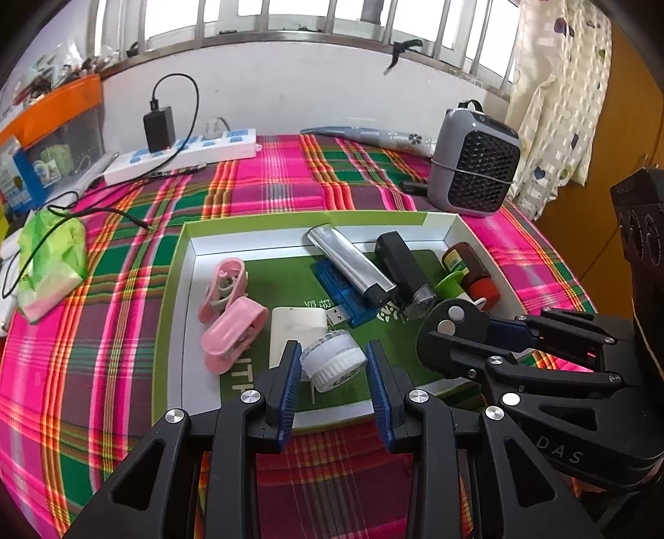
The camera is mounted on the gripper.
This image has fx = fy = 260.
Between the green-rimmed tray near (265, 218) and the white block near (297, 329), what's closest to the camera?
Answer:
the white block
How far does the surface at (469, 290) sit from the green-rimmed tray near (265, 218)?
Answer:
16.2 cm
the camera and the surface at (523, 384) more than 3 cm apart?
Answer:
yes
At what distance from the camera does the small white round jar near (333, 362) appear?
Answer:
10.0 cm
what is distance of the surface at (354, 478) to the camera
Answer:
10.6 cm
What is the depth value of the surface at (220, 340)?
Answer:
12.2 cm
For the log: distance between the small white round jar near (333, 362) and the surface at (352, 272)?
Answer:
7.6 cm
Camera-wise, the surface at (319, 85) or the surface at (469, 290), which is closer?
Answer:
the surface at (469, 290)
